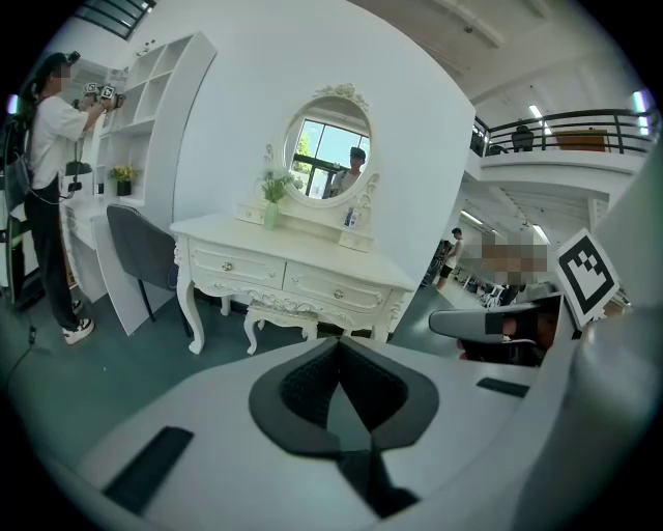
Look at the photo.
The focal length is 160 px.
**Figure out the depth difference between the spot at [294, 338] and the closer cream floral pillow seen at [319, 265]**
I don't see a cream floral pillow.

**Point to a dressing table.**
[323, 289]

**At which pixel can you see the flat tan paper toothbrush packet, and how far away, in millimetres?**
This photo doesn't show any flat tan paper toothbrush packet.

